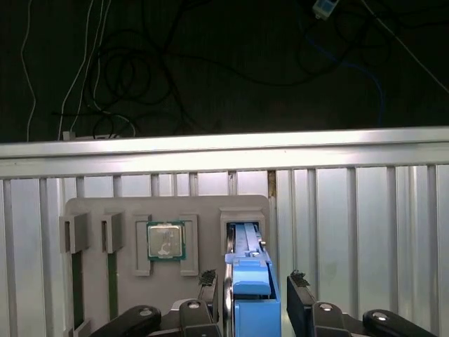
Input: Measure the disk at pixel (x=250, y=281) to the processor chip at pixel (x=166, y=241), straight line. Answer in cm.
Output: 15.7 cm
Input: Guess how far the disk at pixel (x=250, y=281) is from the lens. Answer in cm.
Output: 12.3 cm
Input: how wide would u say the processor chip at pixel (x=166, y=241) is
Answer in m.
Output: 0.037 m
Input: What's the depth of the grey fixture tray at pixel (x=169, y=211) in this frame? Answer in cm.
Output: 27.3 cm
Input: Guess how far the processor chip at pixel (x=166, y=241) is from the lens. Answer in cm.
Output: 26.4 cm
